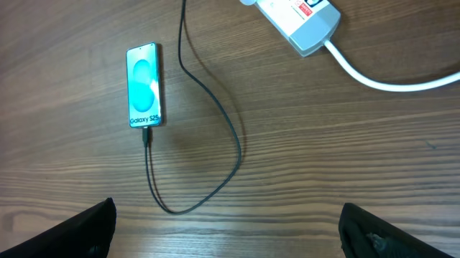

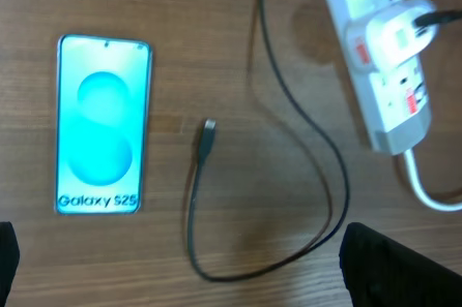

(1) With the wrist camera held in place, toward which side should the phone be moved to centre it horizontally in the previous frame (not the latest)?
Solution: right
